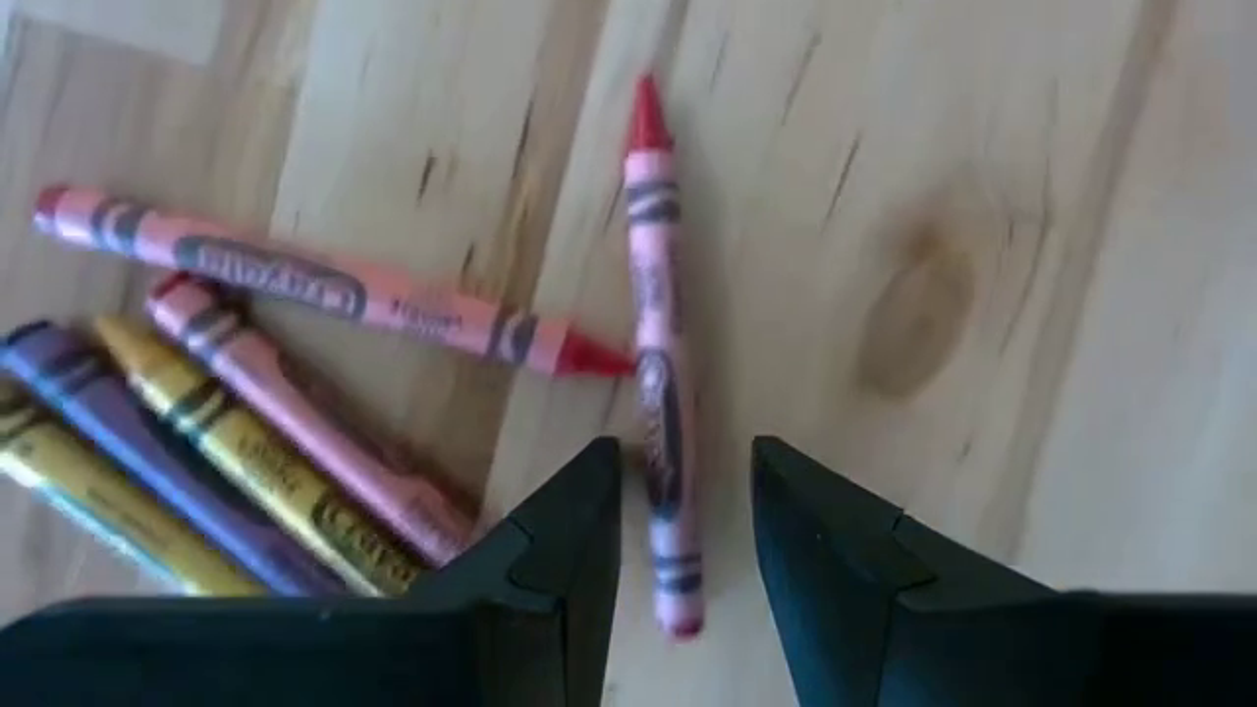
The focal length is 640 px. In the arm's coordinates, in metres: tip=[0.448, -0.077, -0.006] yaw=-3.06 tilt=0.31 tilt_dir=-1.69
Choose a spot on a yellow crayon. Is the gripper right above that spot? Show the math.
Yellow crayon: pixel (256, 458)
Where the gripper would land: (691, 469)
Offset right in the image ≈ -0.070 m
Offset up in the image ≈ 0.004 m
Image right, in the arm's axes = (cos(yaw), sin(yaw)) = (cos(-3.06), sin(-3.06)) = (-0.997, -0.082)
Image up, in the arm's axes = (-sin(yaw), cos(yaw)) = (0.082, -0.997)
Move = offset right * image right + offset up * image up = -0.070 * (-0.997, -0.082) + 0.004 * (0.082, -0.997) = (0.070, 0.002) m
New position = tip + move = (0.448, -0.077) + (0.070, 0.002) = (0.518, -0.075) m
Length of the move = sqrt(0.070^2 + 0.002^2) = 0.070 m
Lined up (within 0.02 m)? 0.070 >= 0.02, so no
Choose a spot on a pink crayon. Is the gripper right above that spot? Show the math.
Pink crayon: pixel (295, 401)
Where the gripper would land: (691, 469)
Offset right in the image ≈ -0.064 m
Offset up in the image ≈ 0.012 m
Image right, in the arm's axes = (cos(yaw), sin(yaw)) = (cos(-3.06), sin(-3.06)) = (-0.997, -0.082)
Image up, in the arm's axes = (-sin(yaw), cos(yaw)) = (0.082, -0.997)
Move = offset right * image right + offset up * image up = -0.064 * (-0.997, -0.082) + 0.012 * (0.082, -0.997) = (0.065, -0.007) m
New position = tip + move = (0.448, -0.077) + (0.065, -0.007) = (0.513, -0.084) m
Length of the move = sqrt(0.065^2 + (-0.007)^2) = 0.065 m
Lined up (within 0.02 m)? 0.065 >= 0.02, so no
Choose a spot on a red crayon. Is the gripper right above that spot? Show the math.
Red crayon: pixel (368, 293)
Where the gripper would land: (691, 469)
Offset right in the image ≈ -0.053 m
Offset up in the image ≈ 0.030 m
Image right, in the arm's axes = (cos(yaw), sin(yaw)) = (cos(-3.06), sin(-3.06)) = (-0.997, -0.082)
Image up, in the arm's axes = (-sin(yaw), cos(yaw)) = (0.082, -0.997)
Move = offset right * image right + offset up * image up = -0.053 * (-0.997, -0.082) + 0.030 * (0.082, -0.997) = (0.055, -0.026) m
New position = tip + move = (0.448, -0.077) + (0.055, -0.026) = (0.503, -0.103) m
Length of the move = sqrt(0.055^2 + (-0.026)^2) = 0.061 m
Lined up (within 0.02 m)? 0.061 >= 0.02, so no
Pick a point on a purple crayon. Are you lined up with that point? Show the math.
Purple crayon: pixel (63, 370)
Where the gripper would land: (691, 469)
Offset right in the image ≈ -0.099 m
Offset up in the image ≈ 0.018 m
Image right, in the arm's axes = (cos(yaw), sin(yaw)) = (cos(-3.06), sin(-3.06)) = (-0.997, -0.082)
Image up, in the arm's axes = (-sin(yaw), cos(yaw)) = (0.082, -0.997)
Move = offset right * image right + offset up * image up = -0.099 * (-0.997, -0.082) + 0.018 * (0.082, -0.997) = (0.100, -0.010) m
New position = tip + move = (0.448, -0.077) + (0.100, -0.010) = (0.548, -0.087) m
Length of the move = sqrt(0.100^2 + (-0.010)^2) = 0.100 m
Lined up (within 0.02 m)? 0.100 >= 0.02, so no
